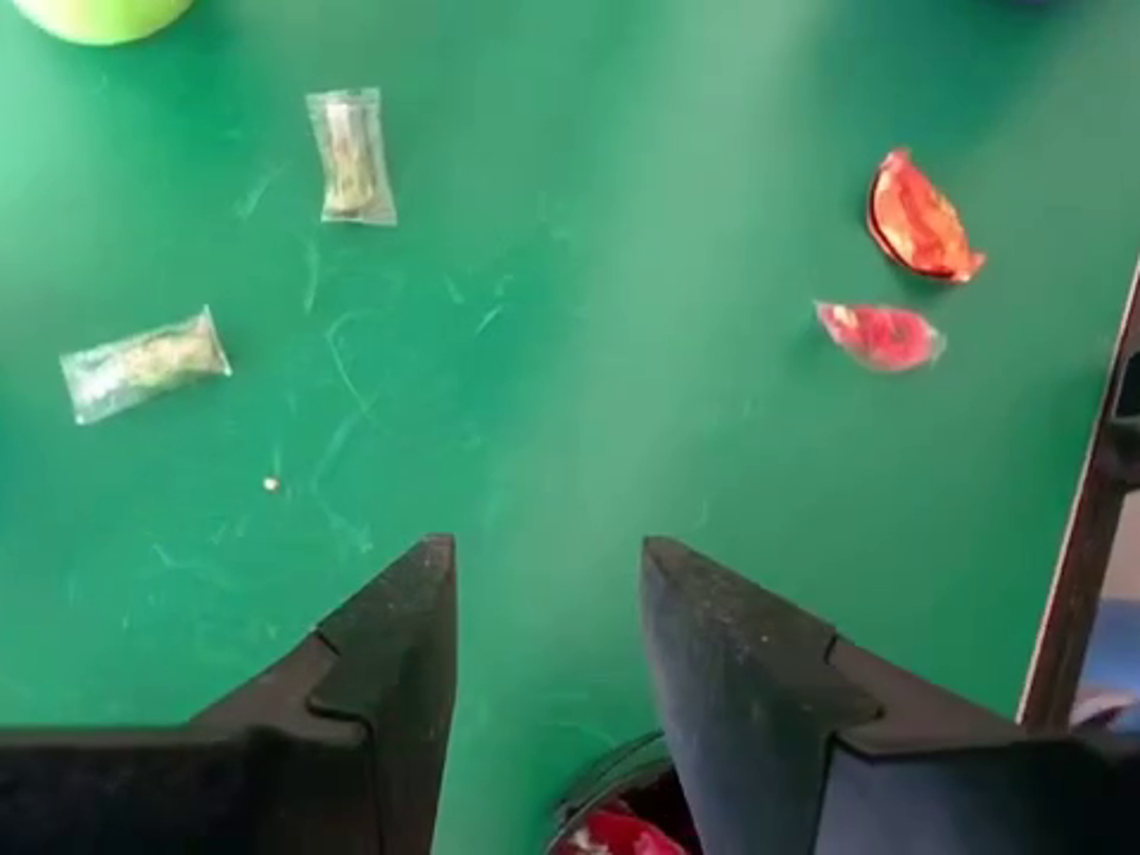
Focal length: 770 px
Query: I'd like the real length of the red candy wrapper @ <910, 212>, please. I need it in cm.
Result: 6.8 centimetres
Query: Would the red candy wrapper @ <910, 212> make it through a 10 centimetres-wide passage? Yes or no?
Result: yes
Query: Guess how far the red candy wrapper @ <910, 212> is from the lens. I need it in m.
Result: 0.395 metres
